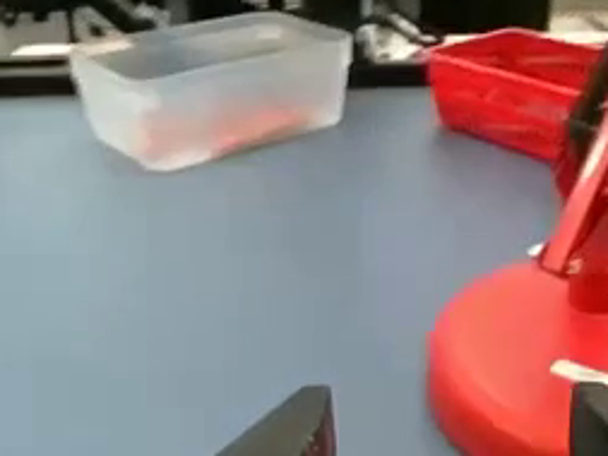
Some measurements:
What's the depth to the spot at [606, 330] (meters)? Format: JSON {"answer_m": 0.304}
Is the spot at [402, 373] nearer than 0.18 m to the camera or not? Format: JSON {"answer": false}
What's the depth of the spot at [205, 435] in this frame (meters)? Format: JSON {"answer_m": 0.300}
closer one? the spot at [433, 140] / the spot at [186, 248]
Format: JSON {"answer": "spot at [186, 248]"}
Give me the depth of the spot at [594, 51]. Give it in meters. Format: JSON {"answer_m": 0.594}
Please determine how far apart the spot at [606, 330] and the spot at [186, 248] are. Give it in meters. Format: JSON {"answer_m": 0.235}
